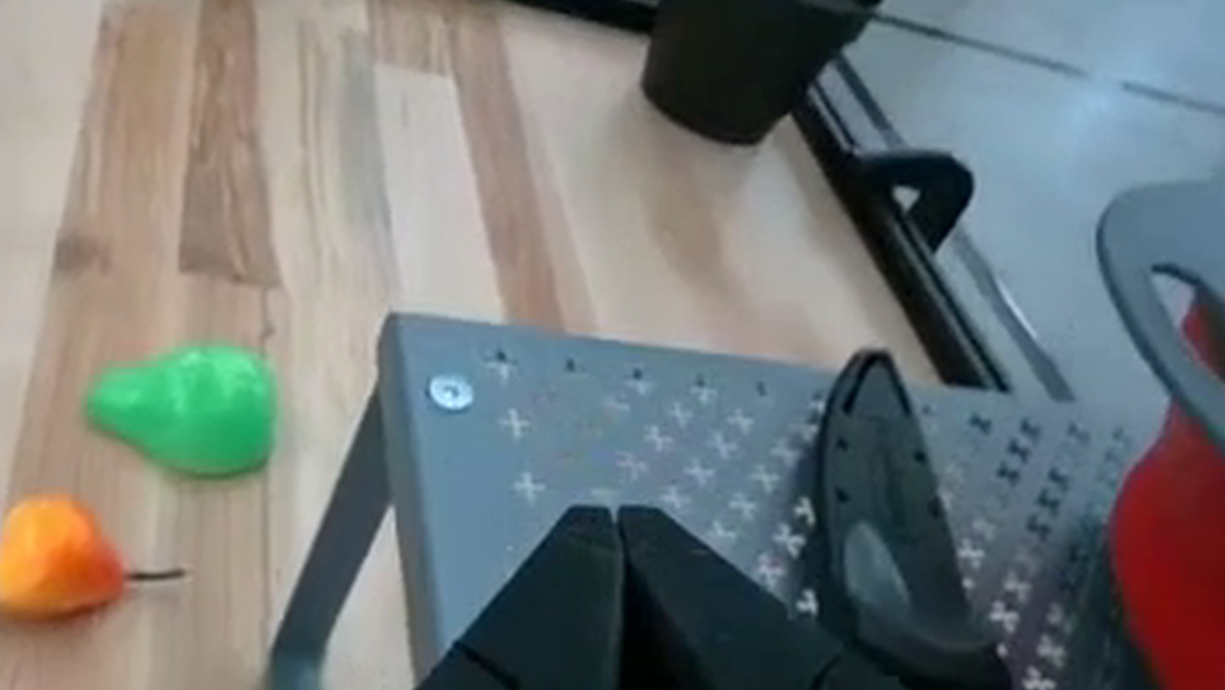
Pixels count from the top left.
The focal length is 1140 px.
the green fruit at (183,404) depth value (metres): 0.362
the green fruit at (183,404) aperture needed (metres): 0.039
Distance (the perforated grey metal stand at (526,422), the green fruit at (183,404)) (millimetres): 169
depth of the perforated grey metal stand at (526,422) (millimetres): 232
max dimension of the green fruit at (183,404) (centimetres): 5.8
